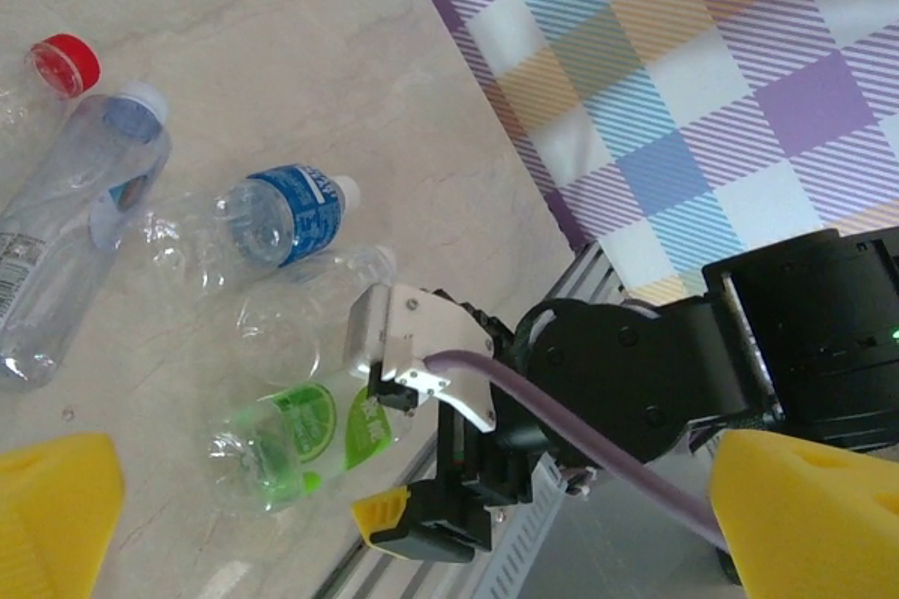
please estimate depth for the lime-green label at (x=366, y=430)
(in cm) Just the number.
Answer:
35.4
please estimate depth for the blue-labelled bottle at (x=9, y=320)
(in cm) Just the number.
Answer:
24.8
Quick one: lateral offset from the jaws to the blue-labelled bottle at (x=9, y=320)? (in cm)
Answer:
left: 17.1
sideways move needed to align with the lime-green label at (x=366, y=430)? (in cm)
Answer:
left: 2.6
